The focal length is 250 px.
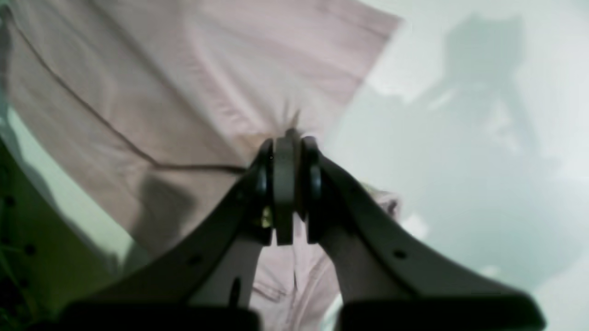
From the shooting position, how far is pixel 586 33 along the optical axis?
15.9 centimetres

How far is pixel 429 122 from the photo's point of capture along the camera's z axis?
0.196 metres

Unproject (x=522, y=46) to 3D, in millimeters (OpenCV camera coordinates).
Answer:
(157, -83, 172)

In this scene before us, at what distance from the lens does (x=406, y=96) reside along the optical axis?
0.657 feet

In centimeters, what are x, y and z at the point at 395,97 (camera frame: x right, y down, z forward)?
(8.1, -5.5, 20.3)

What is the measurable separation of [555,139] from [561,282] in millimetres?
102

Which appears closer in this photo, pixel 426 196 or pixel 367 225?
pixel 367 225

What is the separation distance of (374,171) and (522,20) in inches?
5.69

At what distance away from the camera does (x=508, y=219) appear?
183mm

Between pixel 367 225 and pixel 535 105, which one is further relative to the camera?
pixel 535 105

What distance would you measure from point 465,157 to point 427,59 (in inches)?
3.15

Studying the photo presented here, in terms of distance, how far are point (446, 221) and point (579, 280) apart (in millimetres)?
91

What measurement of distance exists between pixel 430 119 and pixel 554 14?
0.100 meters

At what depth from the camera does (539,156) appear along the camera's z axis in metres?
0.174

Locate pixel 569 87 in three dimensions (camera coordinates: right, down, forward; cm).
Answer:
(18.3, -5.2, 16.5)

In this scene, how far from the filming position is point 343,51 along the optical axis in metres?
0.214

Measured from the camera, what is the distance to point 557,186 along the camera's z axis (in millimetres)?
172

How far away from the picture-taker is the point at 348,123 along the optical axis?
0.706 feet

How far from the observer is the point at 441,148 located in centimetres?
19.4

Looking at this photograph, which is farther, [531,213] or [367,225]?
[531,213]

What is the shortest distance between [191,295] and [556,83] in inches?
9.59
